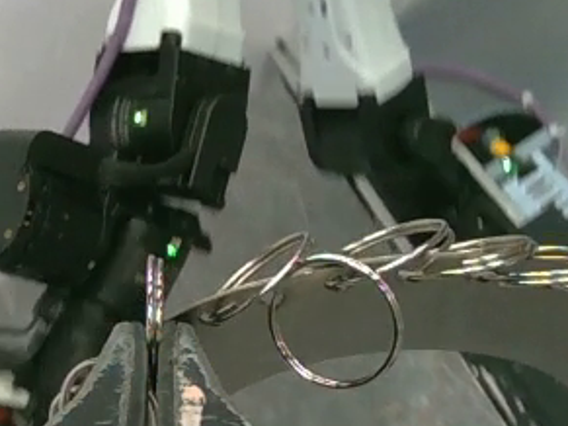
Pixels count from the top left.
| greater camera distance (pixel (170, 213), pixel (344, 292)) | pixel (170, 213) |
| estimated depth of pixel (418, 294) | 7 inches |
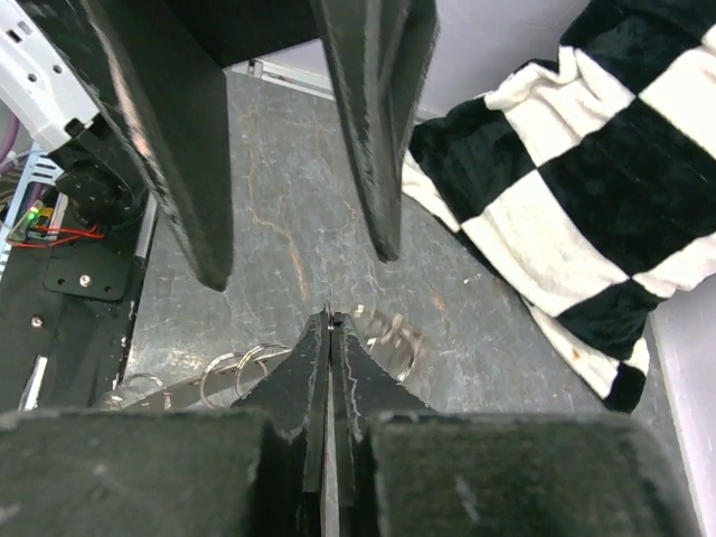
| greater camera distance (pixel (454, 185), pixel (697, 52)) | pixel (454, 185) |
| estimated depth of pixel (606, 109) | 20 inches |
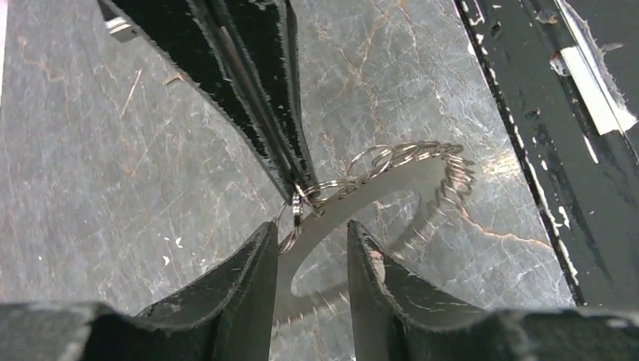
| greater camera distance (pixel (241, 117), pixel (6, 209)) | pixel (6, 209) |
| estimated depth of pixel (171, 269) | 16 inches |
